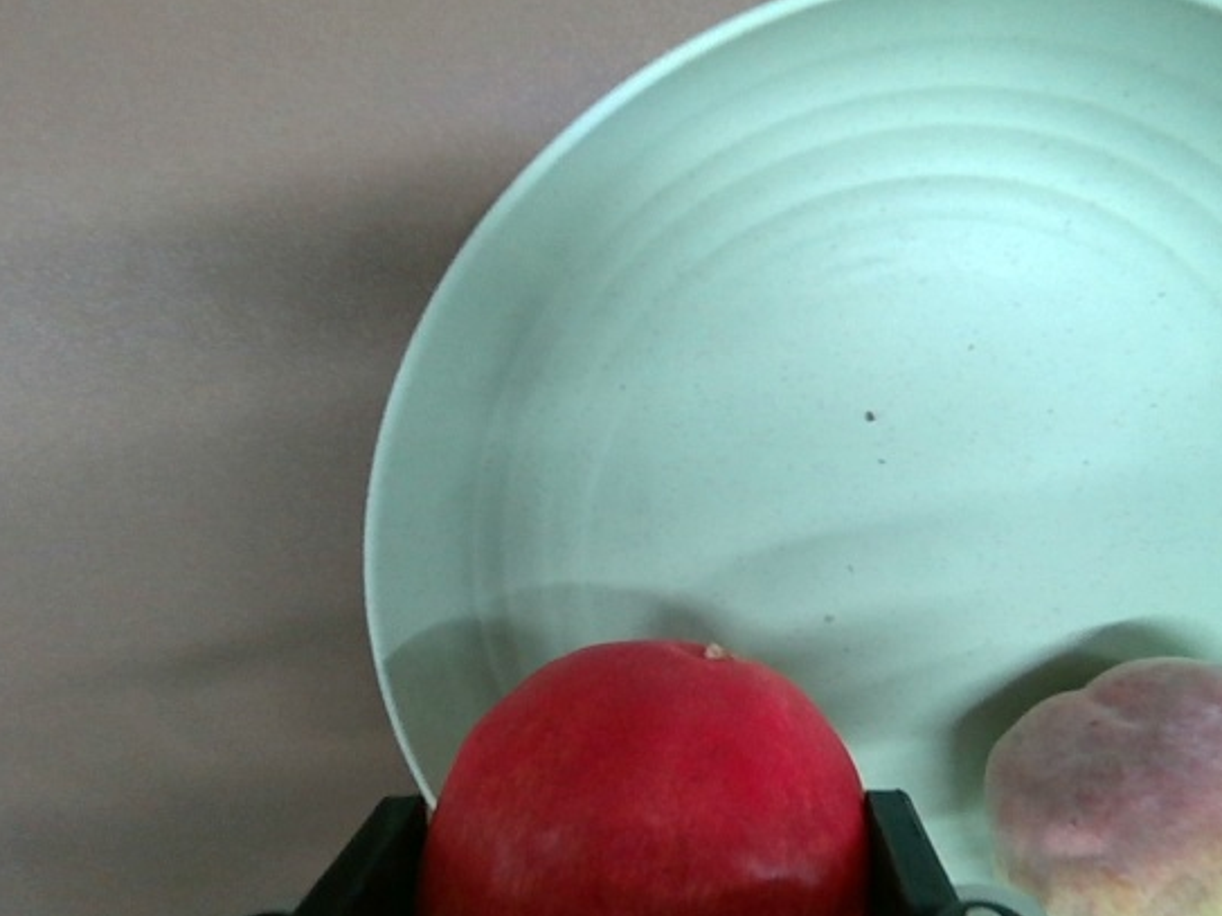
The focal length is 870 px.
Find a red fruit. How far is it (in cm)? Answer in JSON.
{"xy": [644, 858], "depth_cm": 11.9}
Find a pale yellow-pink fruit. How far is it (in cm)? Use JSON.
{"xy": [1175, 793], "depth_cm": 15.2}
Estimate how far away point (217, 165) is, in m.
0.16
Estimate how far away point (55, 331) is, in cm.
17.1
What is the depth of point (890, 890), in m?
0.13
